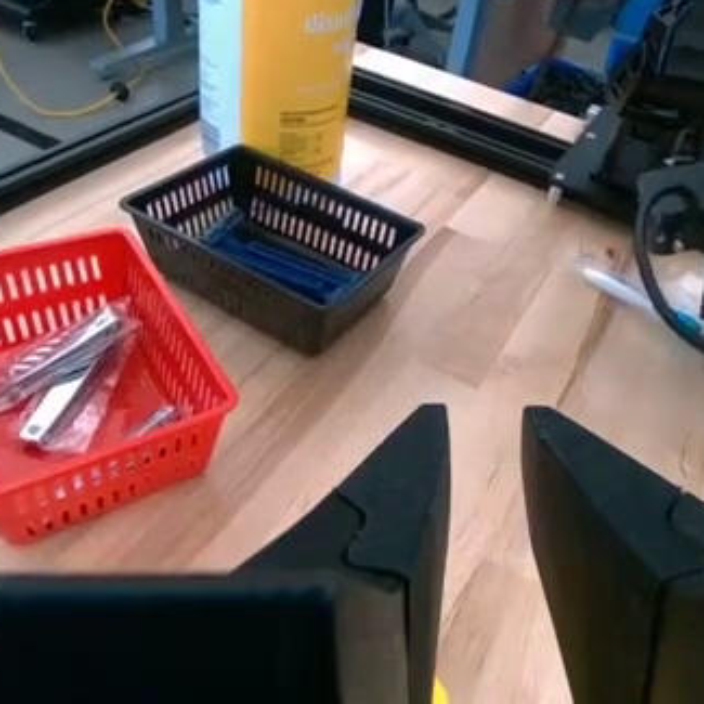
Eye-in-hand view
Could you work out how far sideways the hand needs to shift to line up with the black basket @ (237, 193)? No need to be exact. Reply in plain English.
It's 143mm to the left.
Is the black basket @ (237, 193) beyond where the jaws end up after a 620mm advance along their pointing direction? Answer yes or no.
no
